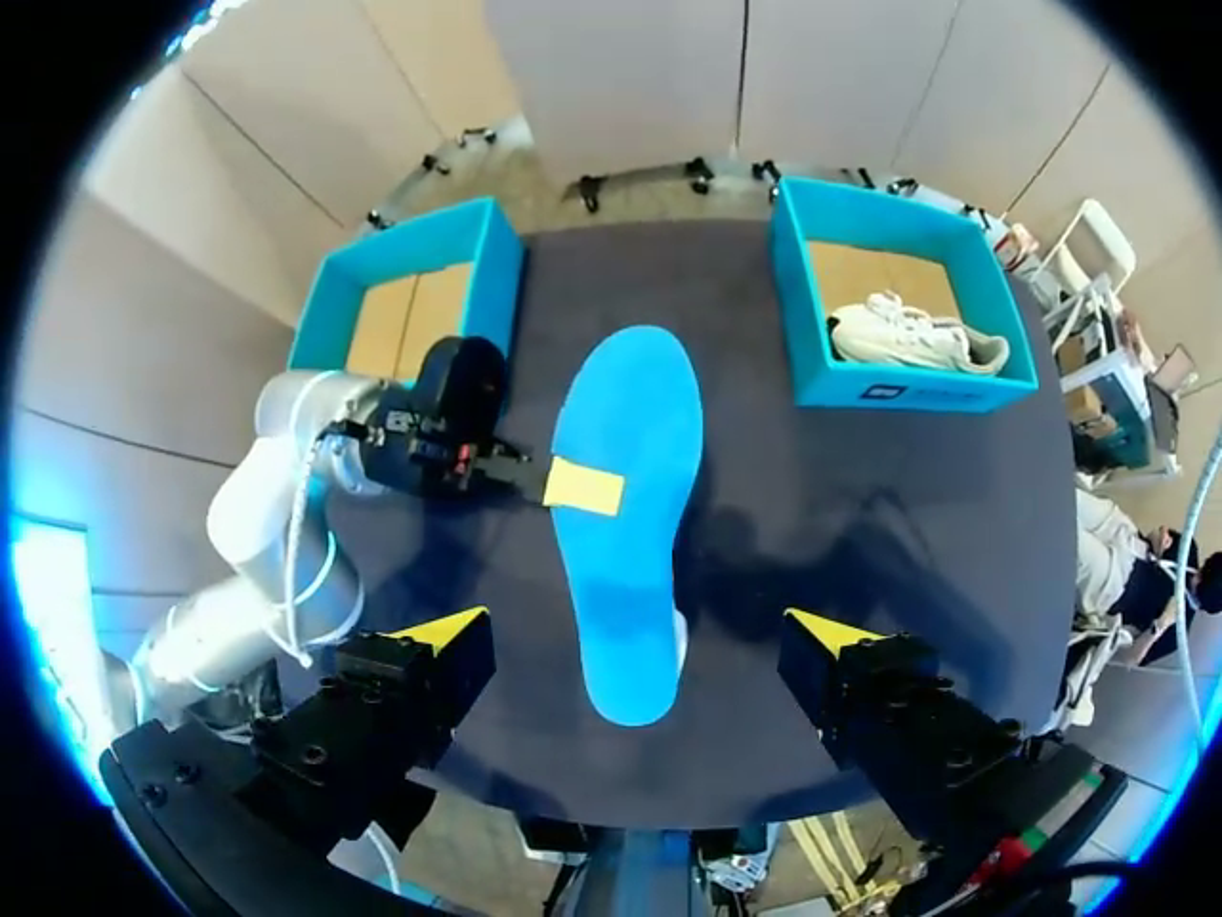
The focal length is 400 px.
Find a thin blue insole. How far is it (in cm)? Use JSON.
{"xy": [631, 421], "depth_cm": 23.5}
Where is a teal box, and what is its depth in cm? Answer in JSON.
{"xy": [816, 211], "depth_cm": 47.2}
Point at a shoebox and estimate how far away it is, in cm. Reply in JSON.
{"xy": [426, 277], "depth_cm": 60.2}
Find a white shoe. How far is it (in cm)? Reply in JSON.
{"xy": [884, 329], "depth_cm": 43.5}
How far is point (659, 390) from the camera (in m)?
0.24
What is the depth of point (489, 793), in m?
0.47
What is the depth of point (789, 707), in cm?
45.2
